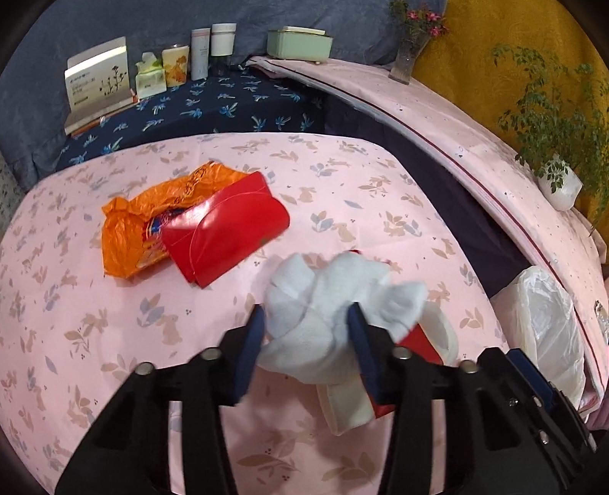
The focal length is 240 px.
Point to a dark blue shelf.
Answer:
(213, 110)

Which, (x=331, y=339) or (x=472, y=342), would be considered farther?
(x=472, y=342)

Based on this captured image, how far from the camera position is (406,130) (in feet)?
1.19

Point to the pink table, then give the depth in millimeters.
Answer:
[114, 324], 124 millimeters

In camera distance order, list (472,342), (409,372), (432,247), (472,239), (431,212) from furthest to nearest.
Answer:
1. (472,239)
2. (431,212)
3. (432,247)
4. (472,342)
5. (409,372)

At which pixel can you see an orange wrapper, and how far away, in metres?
(129, 228), 0.158 metres

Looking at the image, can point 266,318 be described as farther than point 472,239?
No

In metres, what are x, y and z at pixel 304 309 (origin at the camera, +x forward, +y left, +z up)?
(0.118, 0.000, -0.032)

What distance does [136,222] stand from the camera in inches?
6.52

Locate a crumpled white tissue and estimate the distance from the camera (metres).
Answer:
(336, 301), 0.121 metres

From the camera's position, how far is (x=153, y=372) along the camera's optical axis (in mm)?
62

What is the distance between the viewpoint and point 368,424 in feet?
0.38

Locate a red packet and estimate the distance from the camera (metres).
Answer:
(228, 232), 0.160 metres

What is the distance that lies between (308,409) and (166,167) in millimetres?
276

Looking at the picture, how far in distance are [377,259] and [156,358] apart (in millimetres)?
191

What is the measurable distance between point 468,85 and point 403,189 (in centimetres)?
91.5

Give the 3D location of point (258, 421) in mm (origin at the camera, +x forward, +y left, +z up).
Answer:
(111, 28, -104)

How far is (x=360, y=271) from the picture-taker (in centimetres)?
13.3

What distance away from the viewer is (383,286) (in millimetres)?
126

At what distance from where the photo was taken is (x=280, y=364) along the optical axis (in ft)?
0.35

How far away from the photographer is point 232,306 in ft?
0.51

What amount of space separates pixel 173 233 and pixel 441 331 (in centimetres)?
17.8
